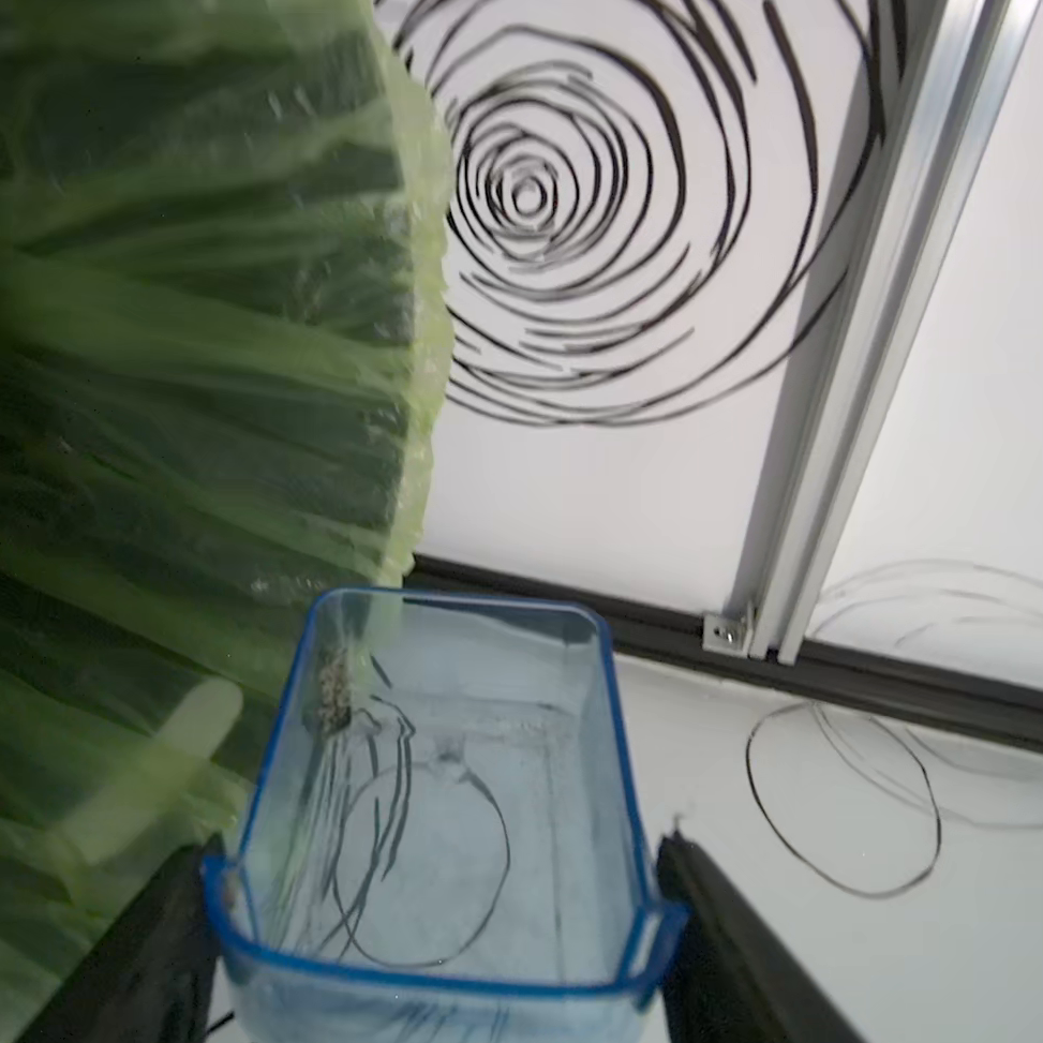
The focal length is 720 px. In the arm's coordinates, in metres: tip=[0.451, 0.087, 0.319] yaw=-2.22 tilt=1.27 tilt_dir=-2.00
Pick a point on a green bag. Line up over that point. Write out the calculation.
Green bag: at (98, 416)
Going straight down, the gripper lands at: (289, 833)
Gap right in the picture ~ 0.112 m, after correcting for the viewing angle (in raw pixels, the point is left of the landing spot)
Gap up in the picture ~ 0.028 m
Picture right, in the arm's axes = (cos(yaw), sin(yaw)) = (cos(-2.22), sin(-2.22)) = (-0.605, -0.797)
Picture up, in the arm's axes = (-sin(yaw), cos(yaw)) = (0.797, -0.605)
Move = gap right * picture right + gap up * picture up = 0.112 * (-0.605, -0.797) + 0.028 * (0.797, -0.605) = (-0.045, -0.106) m
New position = tip + move = (0.451, 0.087) + (-0.045, -0.106) = (0.406, -0.019) m
Distance to move = sqrt((-0.045)**2 + (-0.106)**2) = 0.115 m
Lined up already (within 0.02 m)? 0.115 >= 0.02, so no
